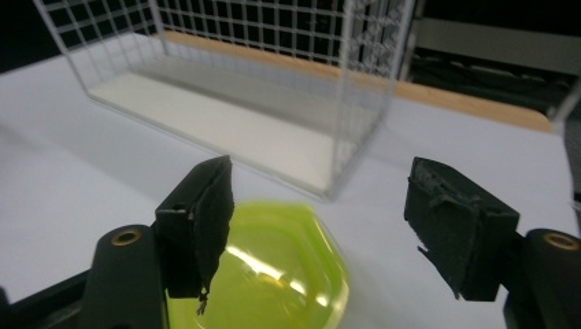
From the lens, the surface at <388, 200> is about 278 mm away.
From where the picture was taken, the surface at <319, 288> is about 210 mm away.
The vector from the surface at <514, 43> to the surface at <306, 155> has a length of 1384 mm.
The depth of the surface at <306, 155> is 311 mm.
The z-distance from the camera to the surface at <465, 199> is 71 mm.
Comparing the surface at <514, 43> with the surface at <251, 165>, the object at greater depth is the surface at <514, 43>.
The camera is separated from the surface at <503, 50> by 1256 mm.
